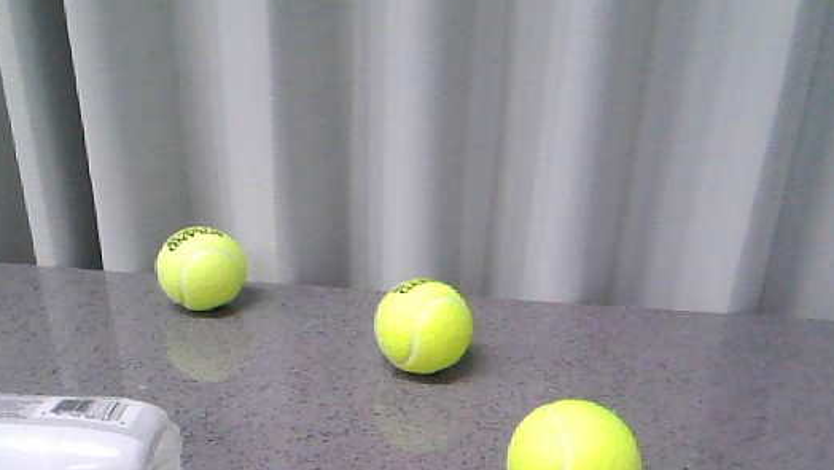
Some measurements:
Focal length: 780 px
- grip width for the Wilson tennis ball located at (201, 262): 2.7 inches
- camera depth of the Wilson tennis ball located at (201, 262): 23.7 inches
